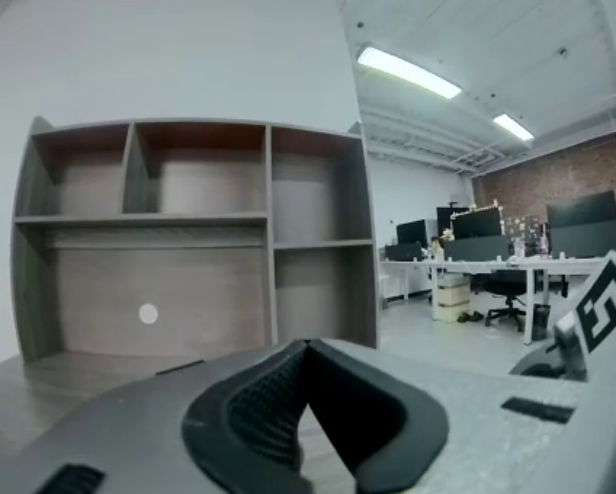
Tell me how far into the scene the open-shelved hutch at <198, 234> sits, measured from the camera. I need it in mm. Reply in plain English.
In this image, the depth of the open-shelved hutch at <198, 234> is roughly 519 mm.
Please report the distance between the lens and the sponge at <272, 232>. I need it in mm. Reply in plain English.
No sponge in view, so I can't say.
